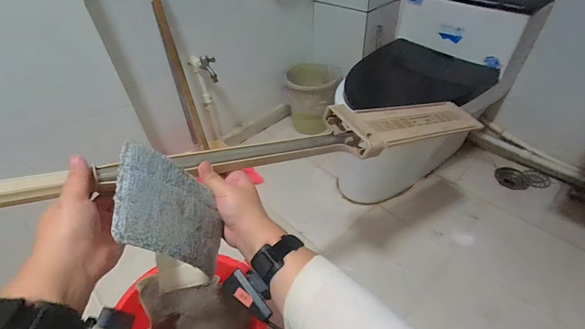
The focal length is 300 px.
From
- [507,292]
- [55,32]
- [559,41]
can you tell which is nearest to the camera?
[55,32]

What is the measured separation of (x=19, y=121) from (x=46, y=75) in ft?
0.46

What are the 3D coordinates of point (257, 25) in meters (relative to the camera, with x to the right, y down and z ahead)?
(-0.143, -0.578, 1.253)

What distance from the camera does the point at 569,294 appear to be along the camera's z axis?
0.89 meters

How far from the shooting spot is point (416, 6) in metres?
1.07

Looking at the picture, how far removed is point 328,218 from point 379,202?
222 mm

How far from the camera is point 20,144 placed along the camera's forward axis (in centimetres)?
78.9

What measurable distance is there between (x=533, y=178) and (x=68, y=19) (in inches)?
64.40

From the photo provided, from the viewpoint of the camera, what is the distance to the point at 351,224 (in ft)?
3.44

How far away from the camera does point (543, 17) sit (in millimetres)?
991

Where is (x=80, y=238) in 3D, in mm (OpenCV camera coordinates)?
(-198, 70, 282)

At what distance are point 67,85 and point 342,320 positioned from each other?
88.8 cm

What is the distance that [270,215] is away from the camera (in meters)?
1.15

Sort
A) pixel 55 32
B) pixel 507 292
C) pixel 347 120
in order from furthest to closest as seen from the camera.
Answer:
pixel 507 292 > pixel 55 32 > pixel 347 120

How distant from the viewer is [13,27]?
69.0 cm

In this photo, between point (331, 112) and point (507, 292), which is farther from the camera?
point (507, 292)

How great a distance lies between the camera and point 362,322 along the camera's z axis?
293 millimetres

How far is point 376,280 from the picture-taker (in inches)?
39.00

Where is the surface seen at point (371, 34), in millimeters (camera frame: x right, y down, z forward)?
(321, -529, 1230)

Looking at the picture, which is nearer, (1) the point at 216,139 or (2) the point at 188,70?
(2) the point at 188,70

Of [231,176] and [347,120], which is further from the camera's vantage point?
[347,120]

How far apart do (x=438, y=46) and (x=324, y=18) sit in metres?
0.51

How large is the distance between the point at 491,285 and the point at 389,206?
1.272 feet
